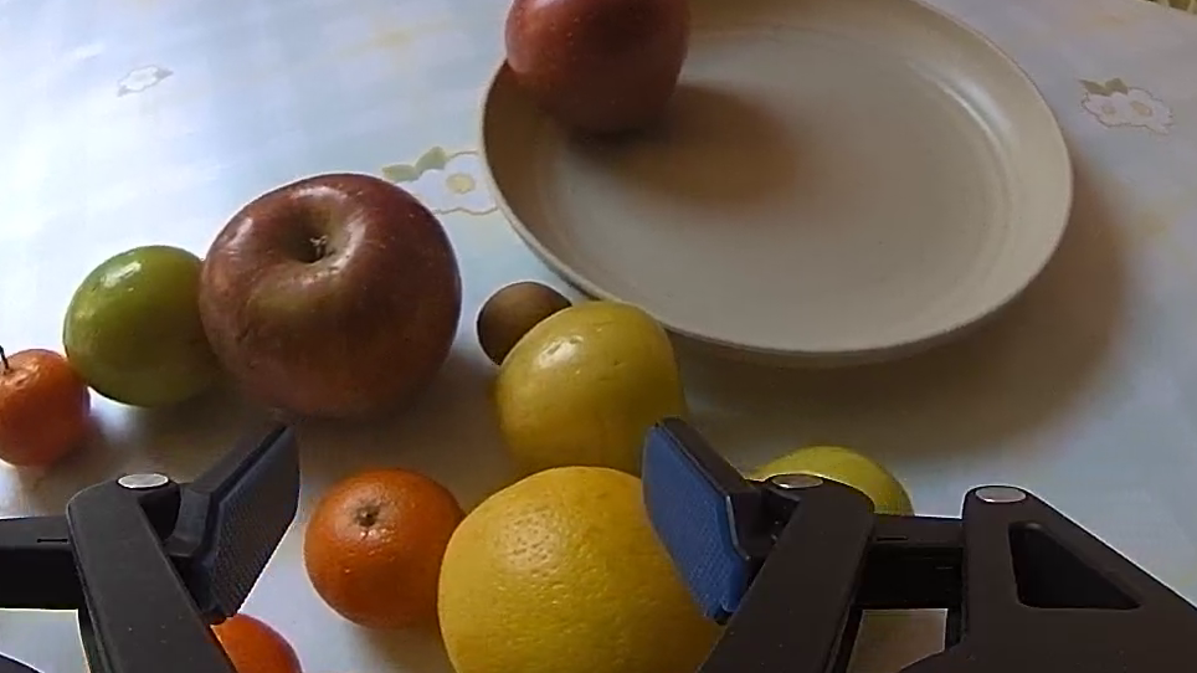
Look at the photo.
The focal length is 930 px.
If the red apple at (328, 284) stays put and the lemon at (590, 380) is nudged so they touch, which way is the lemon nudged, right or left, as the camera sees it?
left
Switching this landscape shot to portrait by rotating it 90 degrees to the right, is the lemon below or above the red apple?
below
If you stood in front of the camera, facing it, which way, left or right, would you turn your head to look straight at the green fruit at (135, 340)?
right
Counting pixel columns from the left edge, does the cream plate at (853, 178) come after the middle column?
yes
